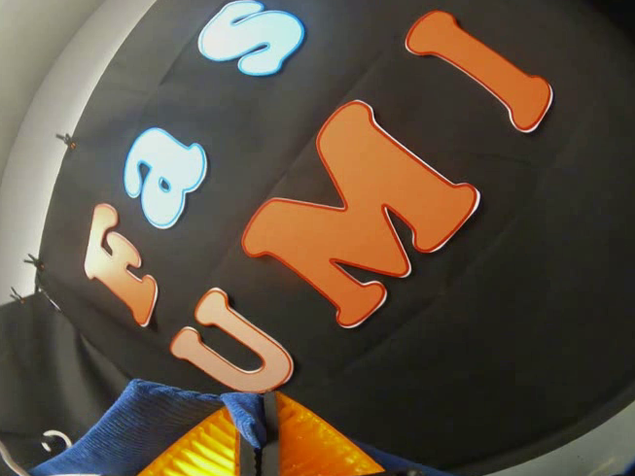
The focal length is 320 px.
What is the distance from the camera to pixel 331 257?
0.580m

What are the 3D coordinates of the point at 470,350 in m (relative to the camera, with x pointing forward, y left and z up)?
(0.585, -0.347, -0.262)

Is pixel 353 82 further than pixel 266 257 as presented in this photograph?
No

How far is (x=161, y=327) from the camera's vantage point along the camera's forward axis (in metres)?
0.702

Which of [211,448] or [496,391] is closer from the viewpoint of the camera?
[211,448]

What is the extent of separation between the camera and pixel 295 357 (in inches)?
25.60

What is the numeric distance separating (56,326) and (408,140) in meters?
1.198

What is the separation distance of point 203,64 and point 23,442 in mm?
1407

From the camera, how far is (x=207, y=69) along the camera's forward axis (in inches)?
22.65

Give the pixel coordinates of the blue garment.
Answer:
(134, 433)

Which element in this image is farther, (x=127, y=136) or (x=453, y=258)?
(x=127, y=136)

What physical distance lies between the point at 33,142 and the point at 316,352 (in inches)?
49.21

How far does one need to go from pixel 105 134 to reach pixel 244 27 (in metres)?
0.478

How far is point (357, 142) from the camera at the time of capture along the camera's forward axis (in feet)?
1.738

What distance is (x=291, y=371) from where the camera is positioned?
26.03 inches

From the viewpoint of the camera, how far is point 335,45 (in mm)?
500

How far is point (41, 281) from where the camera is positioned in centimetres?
79.0

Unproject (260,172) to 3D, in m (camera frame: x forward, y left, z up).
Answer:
(0.581, 0.106, 0.144)
